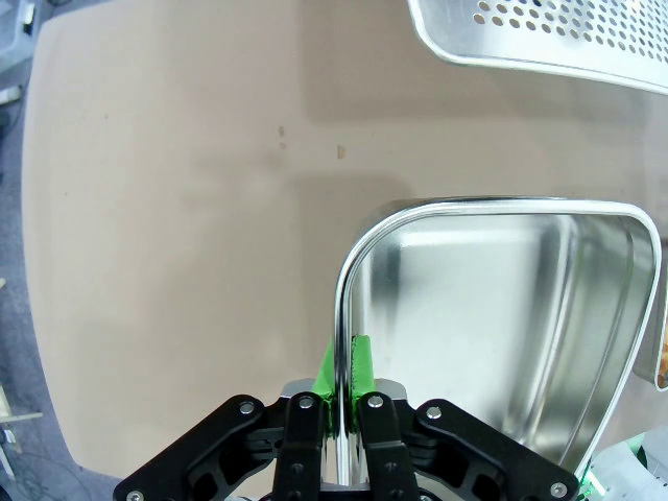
Estimate how far from the lens the surface at (x=292, y=343) is. (Unit: centimetres) Round it. Don't use digits. thirty-seven centimetres
Estimate how far from the lens the surface at (x=81, y=484) is. (Unit: centimetres) Round it. Don't use digits. one hundred thirty-four centimetres
Estimate how far from the lens the surface at (x=74, y=136) is. (Unit: centimetres) Round it. Don't use digits. thirty-three centimetres
Estimate how far from the lens the surface at (x=182, y=225) is. (Unit: centimetres) Round it. Don't use digits. thirty-five centimetres
Estimate how far from the lens the surface at (x=122, y=19) is. (Unit: centimetres) Round it. Don't use digits. thirty-one centimetres
Estimate how far from the lens the surface at (x=310, y=333) is. (Unit: centimetres) Round it. Don't use digits. thirty-seven centimetres
Let me know whether the surface at (x=553, y=190) is farther from the camera than 20 centimetres. yes
